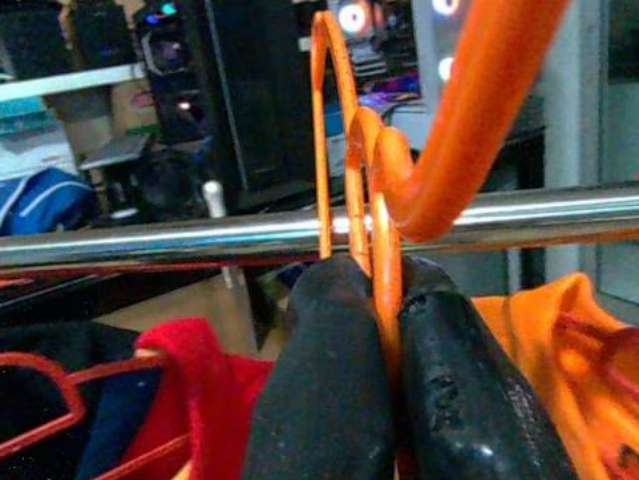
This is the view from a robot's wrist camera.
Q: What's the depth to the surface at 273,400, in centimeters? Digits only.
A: 6.4
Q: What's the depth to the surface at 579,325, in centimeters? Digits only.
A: 26.2
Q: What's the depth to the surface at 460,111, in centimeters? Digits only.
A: 5.6
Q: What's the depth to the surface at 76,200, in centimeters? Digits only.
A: 107.7
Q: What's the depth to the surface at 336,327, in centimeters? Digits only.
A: 6.9
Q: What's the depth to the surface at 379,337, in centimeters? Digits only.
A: 7.1
